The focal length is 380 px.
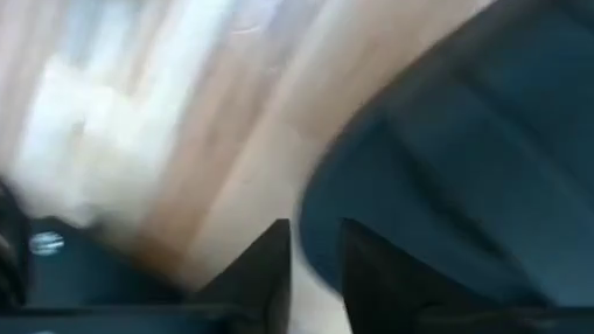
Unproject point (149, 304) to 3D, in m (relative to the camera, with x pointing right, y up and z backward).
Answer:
(-0.059, -0.055, -0.148)

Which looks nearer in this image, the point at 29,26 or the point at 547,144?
the point at 547,144

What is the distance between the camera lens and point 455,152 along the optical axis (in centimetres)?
11.4

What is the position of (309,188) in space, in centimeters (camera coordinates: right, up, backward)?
(0.5, -0.8, -14.6)

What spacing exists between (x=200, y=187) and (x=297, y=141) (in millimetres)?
45

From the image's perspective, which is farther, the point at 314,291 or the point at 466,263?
the point at 314,291

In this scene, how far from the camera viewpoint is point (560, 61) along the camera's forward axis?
107 millimetres

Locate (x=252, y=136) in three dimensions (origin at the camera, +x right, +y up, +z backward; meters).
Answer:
(-0.018, 0.012, -0.148)

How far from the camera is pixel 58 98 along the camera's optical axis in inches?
5.95

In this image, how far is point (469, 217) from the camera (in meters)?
0.119

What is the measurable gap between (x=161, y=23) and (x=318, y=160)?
7.8 centimetres

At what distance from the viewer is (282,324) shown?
0.075 metres

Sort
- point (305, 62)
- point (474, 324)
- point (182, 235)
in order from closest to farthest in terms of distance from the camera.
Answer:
1. point (474, 324)
2. point (305, 62)
3. point (182, 235)

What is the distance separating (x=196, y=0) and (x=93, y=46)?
4.5cm

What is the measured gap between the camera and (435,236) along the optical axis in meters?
0.126

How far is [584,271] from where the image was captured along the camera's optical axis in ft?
0.388

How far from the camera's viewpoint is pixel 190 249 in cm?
16.5

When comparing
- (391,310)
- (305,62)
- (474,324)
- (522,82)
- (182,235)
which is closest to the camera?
(474,324)

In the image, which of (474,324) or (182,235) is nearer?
(474,324)

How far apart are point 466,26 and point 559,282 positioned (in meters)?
0.087

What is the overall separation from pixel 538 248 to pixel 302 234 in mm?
79

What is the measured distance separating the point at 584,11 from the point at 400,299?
9.9cm

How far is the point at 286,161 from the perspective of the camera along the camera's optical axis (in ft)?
0.493
